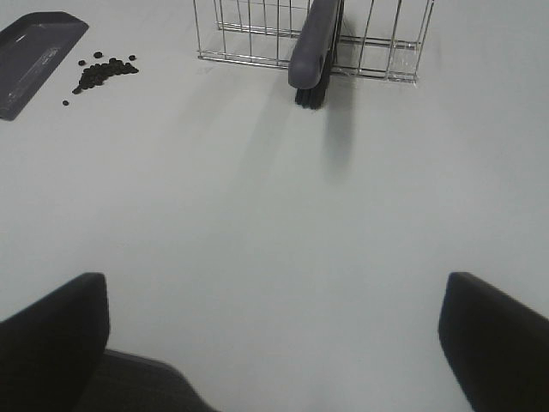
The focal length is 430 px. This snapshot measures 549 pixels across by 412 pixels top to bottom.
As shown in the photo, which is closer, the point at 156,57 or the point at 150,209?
the point at 150,209

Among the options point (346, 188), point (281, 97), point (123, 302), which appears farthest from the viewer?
point (281, 97)

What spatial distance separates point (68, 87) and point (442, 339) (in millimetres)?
567

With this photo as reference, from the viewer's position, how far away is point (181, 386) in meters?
0.327

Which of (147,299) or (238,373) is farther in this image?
(147,299)

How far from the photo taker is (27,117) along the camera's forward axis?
0.524 meters

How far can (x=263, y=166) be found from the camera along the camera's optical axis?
0.472m

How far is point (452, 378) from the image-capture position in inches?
13.06

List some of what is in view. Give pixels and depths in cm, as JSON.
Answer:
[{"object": "brush", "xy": [313, 47], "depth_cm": 37.2}]

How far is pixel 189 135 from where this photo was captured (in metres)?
0.503

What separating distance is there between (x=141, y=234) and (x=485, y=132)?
15.71 inches

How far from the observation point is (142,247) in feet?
1.334

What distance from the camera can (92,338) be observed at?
0.109 metres

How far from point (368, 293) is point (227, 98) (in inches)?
11.95

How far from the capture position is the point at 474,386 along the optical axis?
0.104 m

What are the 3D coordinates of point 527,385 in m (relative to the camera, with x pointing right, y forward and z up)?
(0.050, 0.085, -0.038)

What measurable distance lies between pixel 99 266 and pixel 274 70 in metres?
0.340

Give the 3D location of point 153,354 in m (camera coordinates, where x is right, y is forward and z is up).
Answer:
(-0.096, 0.345, -0.130)
